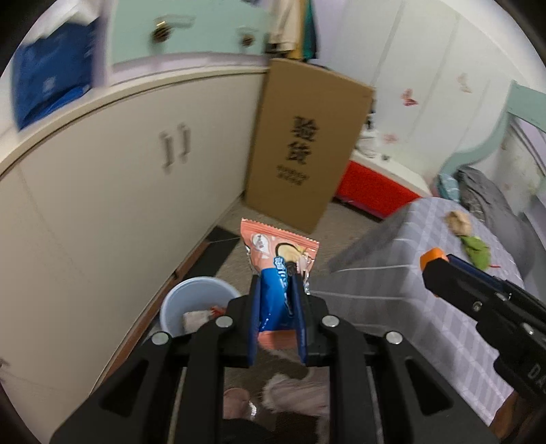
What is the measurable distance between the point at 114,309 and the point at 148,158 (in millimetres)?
463

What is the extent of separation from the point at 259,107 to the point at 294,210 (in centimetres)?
56.5

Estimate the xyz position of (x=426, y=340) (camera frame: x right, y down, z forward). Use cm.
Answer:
(13.6, 9.9, 13.1)

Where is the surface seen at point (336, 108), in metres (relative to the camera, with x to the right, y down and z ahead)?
(0.247, -0.478, 0.713)

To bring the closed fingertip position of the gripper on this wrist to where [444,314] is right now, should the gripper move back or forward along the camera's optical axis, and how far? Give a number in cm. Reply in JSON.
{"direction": "forward", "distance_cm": 2.1}

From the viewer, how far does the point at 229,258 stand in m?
0.982

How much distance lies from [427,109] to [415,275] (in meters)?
1.539

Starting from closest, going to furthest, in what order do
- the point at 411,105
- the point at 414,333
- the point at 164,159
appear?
the point at 414,333 → the point at 164,159 → the point at 411,105

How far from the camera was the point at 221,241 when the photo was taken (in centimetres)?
103.5

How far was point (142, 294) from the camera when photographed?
2.015ft

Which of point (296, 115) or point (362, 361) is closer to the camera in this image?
point (362, 361)

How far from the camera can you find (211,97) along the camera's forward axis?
1.744 ft

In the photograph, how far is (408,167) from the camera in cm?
135.7

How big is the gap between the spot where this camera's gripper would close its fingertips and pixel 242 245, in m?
0.932

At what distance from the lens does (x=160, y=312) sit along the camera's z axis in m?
0.733

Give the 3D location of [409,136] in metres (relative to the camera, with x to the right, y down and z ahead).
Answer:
(0.996, -0.680, 1.206)

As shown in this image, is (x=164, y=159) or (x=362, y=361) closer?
(x=362, y=361)

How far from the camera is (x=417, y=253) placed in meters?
0.204

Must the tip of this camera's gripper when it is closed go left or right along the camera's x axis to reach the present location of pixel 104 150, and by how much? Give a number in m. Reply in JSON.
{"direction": "left", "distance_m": 0.333}

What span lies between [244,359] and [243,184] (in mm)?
1141

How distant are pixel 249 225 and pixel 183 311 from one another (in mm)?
641

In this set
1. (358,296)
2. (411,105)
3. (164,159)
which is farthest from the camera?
(411,105)

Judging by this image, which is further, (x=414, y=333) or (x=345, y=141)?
(x=345, y=141)

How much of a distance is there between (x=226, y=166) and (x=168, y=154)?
386mm

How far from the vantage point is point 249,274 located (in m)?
0.947

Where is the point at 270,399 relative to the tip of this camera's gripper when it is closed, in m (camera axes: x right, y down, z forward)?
(-0.006, 0.294, 0.175)

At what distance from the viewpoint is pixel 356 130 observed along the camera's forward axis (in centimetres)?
75.0
